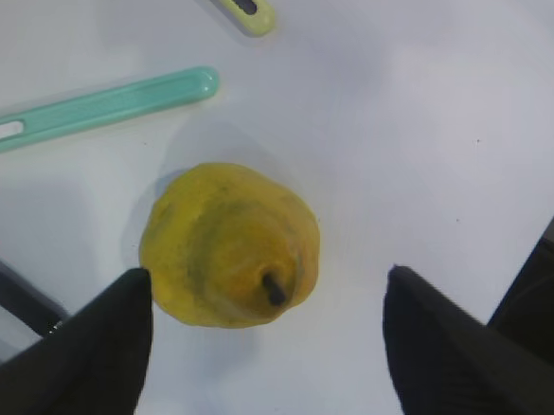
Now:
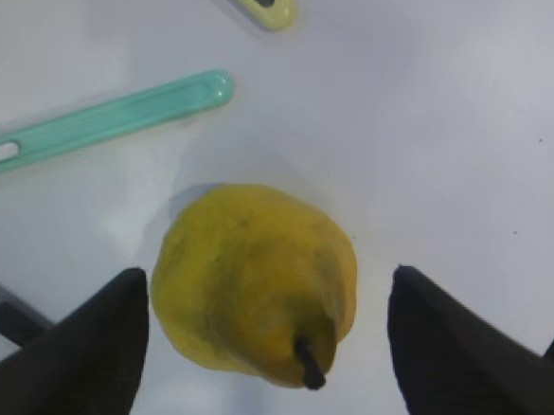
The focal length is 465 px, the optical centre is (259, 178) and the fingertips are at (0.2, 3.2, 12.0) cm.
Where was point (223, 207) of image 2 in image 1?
[206, 176]
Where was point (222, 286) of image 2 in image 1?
[203, 238]
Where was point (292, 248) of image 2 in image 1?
[263, 210]
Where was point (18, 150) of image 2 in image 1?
[23, 128]
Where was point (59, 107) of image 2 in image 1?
[61, 93]
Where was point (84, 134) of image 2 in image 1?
[84, 116]
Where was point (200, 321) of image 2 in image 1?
[183, 269]
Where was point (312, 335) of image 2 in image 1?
[277, 273]
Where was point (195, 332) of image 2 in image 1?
[178, 280]
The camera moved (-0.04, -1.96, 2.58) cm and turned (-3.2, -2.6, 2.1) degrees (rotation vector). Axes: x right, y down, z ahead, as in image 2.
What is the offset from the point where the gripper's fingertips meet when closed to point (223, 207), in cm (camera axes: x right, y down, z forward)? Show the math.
Match in image 1: (206, 176)
Lens distortion: small
Corrected for the turn = (206, 176) rotated by (3.2, 2.6, -2.1) degrees = (227, 152)
Disparity in y = 152 - 207 = -55 px
Pixels from centre = 152 - 178 = -26 px
Depth = (focal length * move down - pixels from centre * move ahead) / disparity = (465 * (-1.96) - (-26) * 2.58) / (-55) = (-911.4 - (-67.08)) / (-55) = -844.32 / (-55) = 15.4 cm
Right of the camera = (x - centre x) * depth / focal length = (223 - 259) * 15.4 / 465 = -1.2 cm
Down from the camera = (y - centre y) * depth / focal length = (207 - 178) * 15.4 / 465 = 1.0 cm
Offset = (right, down, depth) - fingertips = (-1.2, 1.0, 15.4) - (0.2, 3.2, 12.0) = (-1.4, -2.2, 3.4) cm
Is that point where the fingertips would close? no
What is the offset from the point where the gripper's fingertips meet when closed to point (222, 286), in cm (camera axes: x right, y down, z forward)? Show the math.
Match in image 1: (203, 238)
Lens distortion: small
Corrected for the turn = (203, 238) rotated by (3.2, 2.6, -2.1) degrees = (226, 213)
Disparity in y = 213 - 286 = -73 px
Pixels from centre = 213 - 178 = 35 px
Depth = (focal length * move down - pixels from centre * move ahead) / disparity = (465 * (-1.96) - 35 * 2.58) / (-73) = (-911.4 - 90.3) / (-73) = -1001.7 / (-73) = 13.7 cm
Right of the camera = (x - centre x) * depth / focal length = (222 - 259) * 13.7 / 465 = -1.1 cm
Down from the camera = (y - centre y) * depth / focal length = (286 - 178) * 13.7 / 465 = 3.2 cm
Offset = (right, down, depth) - fingertips = (-1.1, 3.2, 13.7) - (0.2, 3.2, 12.0) = (-1.3, 0.0, 1.7) cm
Is that point where the fingertips would close? no
